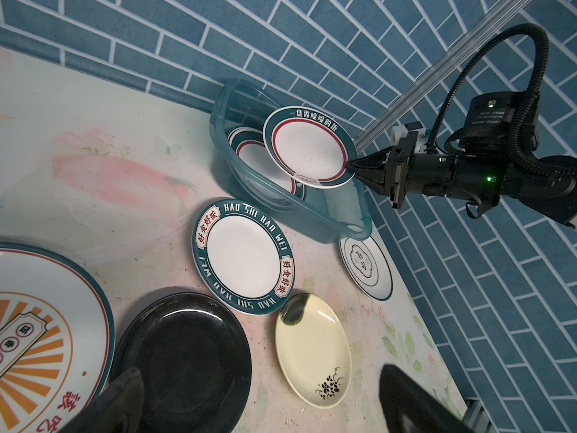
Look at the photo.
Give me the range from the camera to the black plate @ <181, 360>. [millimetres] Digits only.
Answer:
245
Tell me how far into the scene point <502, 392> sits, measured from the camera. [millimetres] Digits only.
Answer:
605
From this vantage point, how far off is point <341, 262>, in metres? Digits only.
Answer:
0.550
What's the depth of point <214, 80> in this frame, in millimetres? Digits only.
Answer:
487
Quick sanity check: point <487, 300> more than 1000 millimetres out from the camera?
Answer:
No
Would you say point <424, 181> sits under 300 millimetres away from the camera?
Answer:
No
